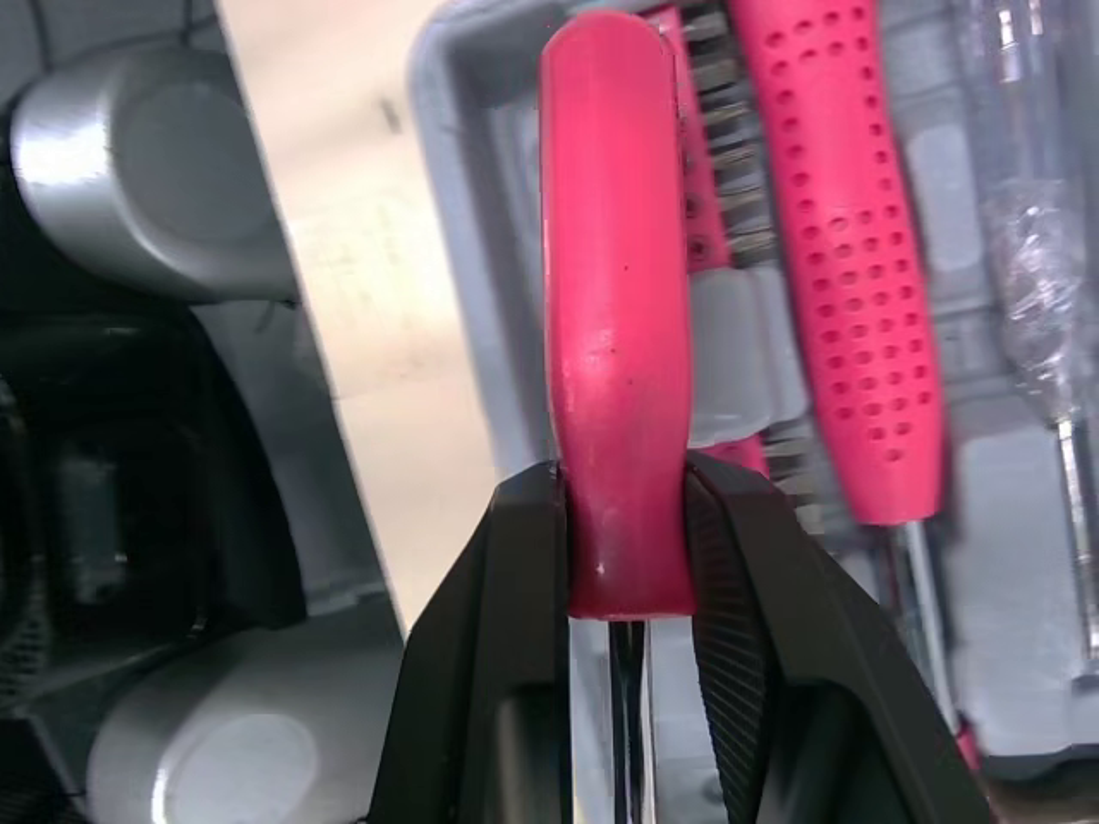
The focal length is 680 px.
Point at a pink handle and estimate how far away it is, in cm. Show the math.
Location: (612, 187)
Edge pixels: (547, 317), (688, 313)
Span in the image = √((688 - 547)² + (317 - 313)²) = 141 px
True span ≈ 1.9 cm
Distance from the camera = focal length · true span / span in the image = 680 · 1.9 / 141 = 9.2 cm
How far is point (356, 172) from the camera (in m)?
0.16
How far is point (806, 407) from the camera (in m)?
0.13
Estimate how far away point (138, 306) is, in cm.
25.9
